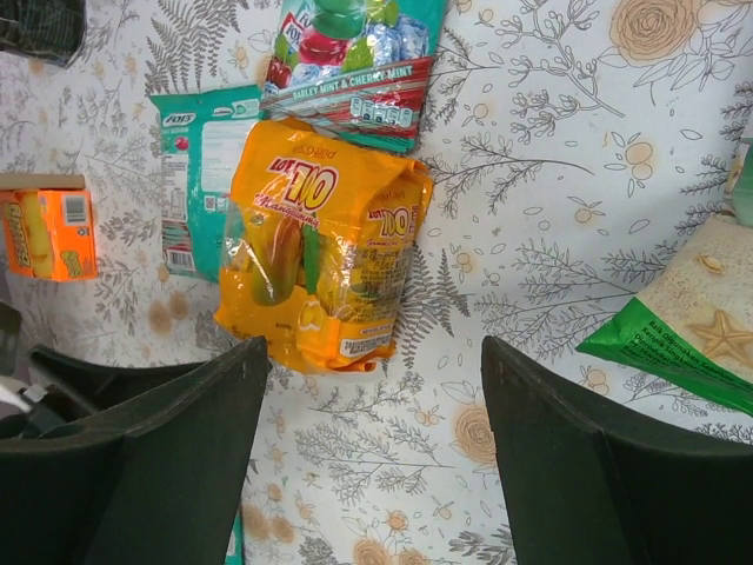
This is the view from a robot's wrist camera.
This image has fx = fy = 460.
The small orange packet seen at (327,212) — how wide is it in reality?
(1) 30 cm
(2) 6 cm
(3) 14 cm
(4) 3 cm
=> 3
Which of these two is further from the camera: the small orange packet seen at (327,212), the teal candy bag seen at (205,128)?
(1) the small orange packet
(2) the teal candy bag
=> 2
